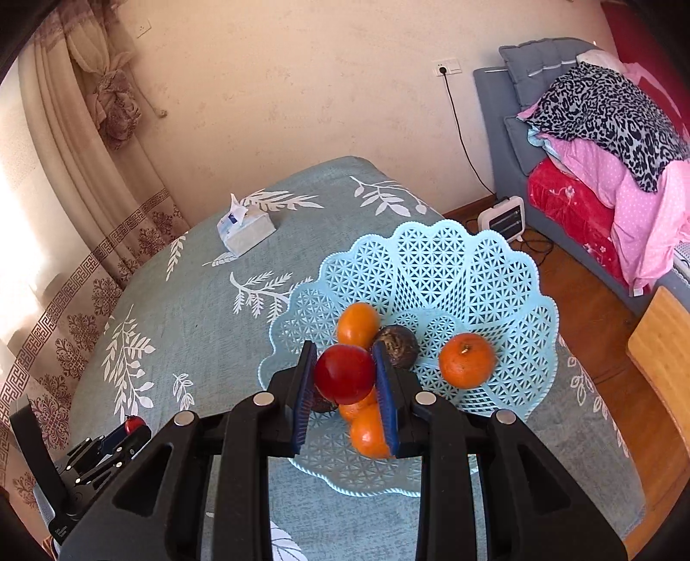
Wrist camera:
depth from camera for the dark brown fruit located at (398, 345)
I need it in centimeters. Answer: 18.7 cm
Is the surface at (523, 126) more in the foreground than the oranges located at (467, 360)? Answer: nope
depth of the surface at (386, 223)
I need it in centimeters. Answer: 34.6 cm
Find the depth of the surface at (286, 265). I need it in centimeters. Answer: 37.5 cm
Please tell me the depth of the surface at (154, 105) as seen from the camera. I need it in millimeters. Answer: 789 mm
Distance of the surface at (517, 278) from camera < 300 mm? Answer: yep
